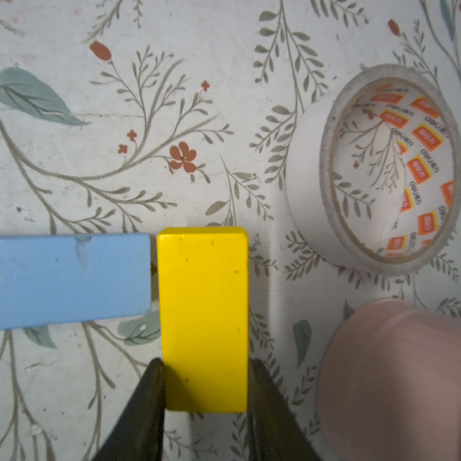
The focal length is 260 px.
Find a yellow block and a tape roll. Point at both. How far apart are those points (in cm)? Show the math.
Yellow block: pixel (201, 255), depth: about 8.4 cm
Tape roll: pixel (375, 157), depth: about 14.9 cm
Difference in the image plane: about 10.9 cm
Depth difference = 14.9 - 8.4 = 6.5 cm
Total distance = sqrt(difference in the image plane^2 + depth difference^2) = sqrt(10.9^2 + 6.5^2) = 12.7 cm
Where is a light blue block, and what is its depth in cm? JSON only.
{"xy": [55, 279], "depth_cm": 8.9}
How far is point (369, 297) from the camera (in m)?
0.15
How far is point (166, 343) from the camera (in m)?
0.09
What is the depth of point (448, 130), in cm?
13.1
